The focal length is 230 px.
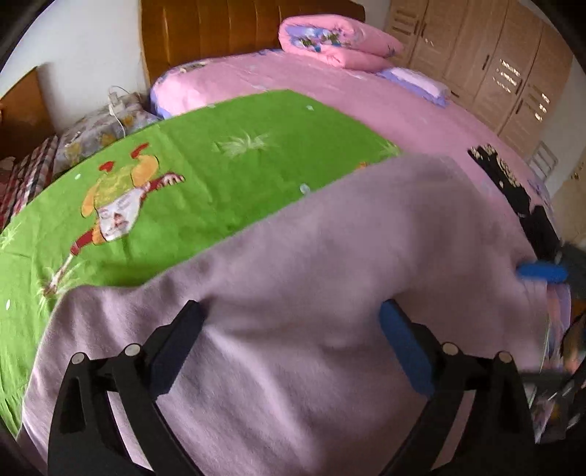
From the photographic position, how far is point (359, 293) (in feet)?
0.363

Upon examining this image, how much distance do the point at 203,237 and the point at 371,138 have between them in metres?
0.249

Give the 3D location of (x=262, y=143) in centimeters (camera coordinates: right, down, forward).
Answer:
(-3.3, -10.7, 23.0)

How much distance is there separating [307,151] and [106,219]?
0.213 metres

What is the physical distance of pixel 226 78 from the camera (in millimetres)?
617

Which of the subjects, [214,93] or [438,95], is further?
[438,95]

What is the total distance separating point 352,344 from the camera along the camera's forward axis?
0.104m

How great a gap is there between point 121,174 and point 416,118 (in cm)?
81.0

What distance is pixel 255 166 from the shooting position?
20.5 centimetres

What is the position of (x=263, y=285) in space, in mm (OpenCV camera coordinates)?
(-15, 22, 115)

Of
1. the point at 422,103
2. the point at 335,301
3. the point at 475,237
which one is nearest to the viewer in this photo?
the point at 335,301

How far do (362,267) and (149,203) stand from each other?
17.5 centimetres

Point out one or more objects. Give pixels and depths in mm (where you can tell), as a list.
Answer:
- wooden headboard (219,29)
- pink bedspread (366,95): 631 mm
- folded pink quilt (337,40)
- green cartoon-print sheet (205,175): 191 mm
- wardrobe (505,66)

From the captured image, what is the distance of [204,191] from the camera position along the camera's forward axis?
18.0 cm

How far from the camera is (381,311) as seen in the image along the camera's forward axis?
108 millimetres

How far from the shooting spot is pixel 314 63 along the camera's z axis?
84.6 cm

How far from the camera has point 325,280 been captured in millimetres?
116

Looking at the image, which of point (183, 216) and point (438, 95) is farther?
point (438, 95)
